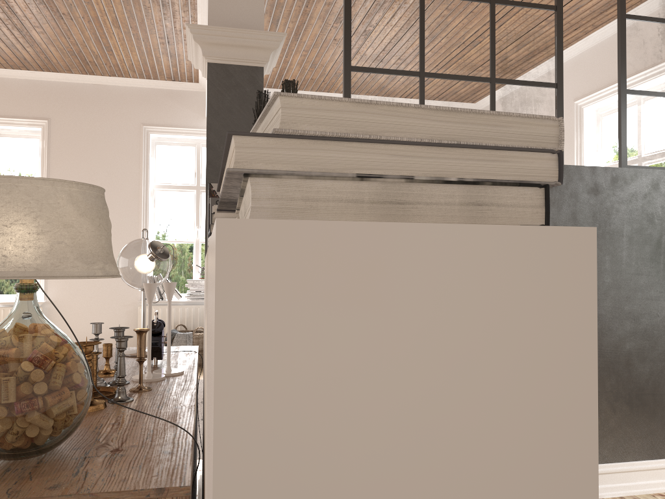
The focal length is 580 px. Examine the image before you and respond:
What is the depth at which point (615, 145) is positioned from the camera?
511cm

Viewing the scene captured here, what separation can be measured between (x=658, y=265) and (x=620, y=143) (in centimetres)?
62

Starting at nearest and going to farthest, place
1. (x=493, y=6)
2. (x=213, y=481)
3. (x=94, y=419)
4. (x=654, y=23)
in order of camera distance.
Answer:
(x=213, y=481) < (x=94, y=419) < (x=493, y=6) < (x=654, y=23)

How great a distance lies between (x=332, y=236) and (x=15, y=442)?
0.77 metres

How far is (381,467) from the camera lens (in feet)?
1.04

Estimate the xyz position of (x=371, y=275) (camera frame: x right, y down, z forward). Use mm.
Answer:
(21, 15, 319)

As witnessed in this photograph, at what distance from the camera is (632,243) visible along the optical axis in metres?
2.74

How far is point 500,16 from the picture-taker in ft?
8.97

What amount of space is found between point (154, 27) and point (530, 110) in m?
3.52

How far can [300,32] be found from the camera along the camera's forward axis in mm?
5015

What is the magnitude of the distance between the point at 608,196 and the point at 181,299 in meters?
4.90

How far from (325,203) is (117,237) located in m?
6.37

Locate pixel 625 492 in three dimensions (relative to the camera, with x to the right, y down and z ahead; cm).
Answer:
(136, 112, 267)

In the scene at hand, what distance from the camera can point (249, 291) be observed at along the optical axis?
304mm

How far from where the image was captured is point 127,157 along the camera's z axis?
631 centimetres

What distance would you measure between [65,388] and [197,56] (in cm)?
186

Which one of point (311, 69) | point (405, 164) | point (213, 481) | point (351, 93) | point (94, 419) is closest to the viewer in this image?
point (213, 481)

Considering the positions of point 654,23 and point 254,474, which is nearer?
point 254,474

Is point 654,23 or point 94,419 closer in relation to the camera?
point 94,419

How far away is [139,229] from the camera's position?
20.7ft

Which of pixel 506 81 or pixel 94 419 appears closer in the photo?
pixel 94 419

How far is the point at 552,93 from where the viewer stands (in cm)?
278

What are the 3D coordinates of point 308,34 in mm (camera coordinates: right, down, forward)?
(-214, -1889, 5069)
